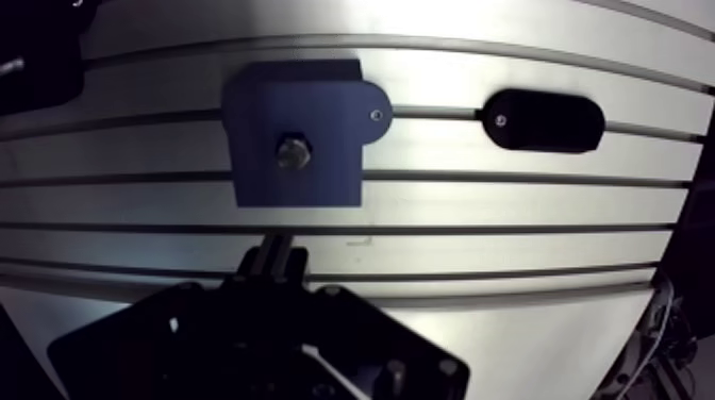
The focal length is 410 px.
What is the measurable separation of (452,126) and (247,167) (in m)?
0.150

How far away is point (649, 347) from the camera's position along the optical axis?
1.287 ft

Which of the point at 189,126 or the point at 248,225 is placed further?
the point at 248,225

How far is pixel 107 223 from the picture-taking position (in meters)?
0.330

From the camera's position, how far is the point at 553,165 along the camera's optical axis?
0.989ft

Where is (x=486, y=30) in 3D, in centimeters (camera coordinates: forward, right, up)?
(24.9, 9.1, 12.4)

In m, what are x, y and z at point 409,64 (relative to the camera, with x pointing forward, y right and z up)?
(0.263, 0.038, 0.100)

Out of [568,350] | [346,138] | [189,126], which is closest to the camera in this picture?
[346,138]

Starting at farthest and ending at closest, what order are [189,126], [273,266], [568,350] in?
[568,350], [189,126], [273,266]

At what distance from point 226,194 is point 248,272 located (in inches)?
7.18

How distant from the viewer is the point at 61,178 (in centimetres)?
30.8

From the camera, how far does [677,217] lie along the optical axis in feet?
1.074

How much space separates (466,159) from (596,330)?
273 mm

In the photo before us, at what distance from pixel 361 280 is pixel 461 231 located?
0.098m

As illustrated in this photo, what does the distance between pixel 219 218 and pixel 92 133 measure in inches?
5.26

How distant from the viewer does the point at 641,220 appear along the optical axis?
329mm

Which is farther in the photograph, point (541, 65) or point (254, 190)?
point (541, 65)

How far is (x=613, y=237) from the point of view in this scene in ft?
1.115

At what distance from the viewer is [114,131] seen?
283mm

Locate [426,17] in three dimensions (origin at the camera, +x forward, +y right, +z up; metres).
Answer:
(0.246, 0.048, 0.128)

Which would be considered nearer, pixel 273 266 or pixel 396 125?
pixel 273 266

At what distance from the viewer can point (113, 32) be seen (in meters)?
0.242

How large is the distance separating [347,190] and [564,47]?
19.2 cm
